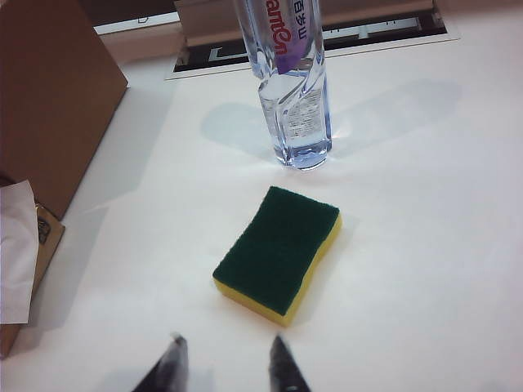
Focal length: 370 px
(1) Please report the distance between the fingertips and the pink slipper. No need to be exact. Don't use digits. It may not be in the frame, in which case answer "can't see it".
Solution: can't see it
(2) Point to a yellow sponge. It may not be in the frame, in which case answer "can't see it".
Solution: (279, 248)
